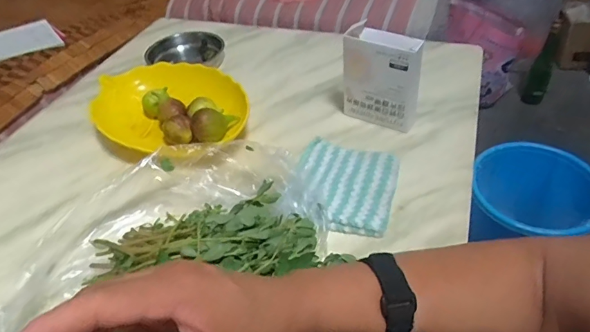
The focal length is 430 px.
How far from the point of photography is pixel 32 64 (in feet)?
3.48

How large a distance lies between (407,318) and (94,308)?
7.86 inches

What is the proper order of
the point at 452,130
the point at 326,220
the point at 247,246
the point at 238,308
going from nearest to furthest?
the point at 238,308, the point at 247,246, the point at 326,220, the point at 452,130

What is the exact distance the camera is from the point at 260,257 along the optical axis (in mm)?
381

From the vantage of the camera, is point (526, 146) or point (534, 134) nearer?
point (526, 146)

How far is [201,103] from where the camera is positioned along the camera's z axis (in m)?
0.59

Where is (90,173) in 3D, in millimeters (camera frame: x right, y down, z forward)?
(-261, 10, 566)

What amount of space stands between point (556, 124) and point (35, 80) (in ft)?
5.08

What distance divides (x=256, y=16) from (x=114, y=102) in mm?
738

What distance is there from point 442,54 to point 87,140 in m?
0.55

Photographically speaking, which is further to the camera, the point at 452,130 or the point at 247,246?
the point at 452,130

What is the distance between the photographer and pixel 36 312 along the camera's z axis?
415mm

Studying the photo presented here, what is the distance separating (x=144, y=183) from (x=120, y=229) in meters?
0.06

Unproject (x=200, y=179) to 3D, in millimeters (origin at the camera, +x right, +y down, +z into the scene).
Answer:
(-106, 16, 497)

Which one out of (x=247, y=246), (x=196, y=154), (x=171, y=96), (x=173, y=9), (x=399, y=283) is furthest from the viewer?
(x=173, y=9)

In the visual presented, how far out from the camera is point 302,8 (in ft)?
4.00

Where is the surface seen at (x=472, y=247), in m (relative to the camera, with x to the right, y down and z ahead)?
(0.153, 0.070, 0.362)

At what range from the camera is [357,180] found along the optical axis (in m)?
0.49

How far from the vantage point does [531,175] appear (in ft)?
2.90

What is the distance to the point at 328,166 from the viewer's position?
51.5cm

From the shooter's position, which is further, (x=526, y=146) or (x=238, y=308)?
(x=526, y=146)

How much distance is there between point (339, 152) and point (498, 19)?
1198mm

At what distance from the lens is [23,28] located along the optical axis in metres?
1.16
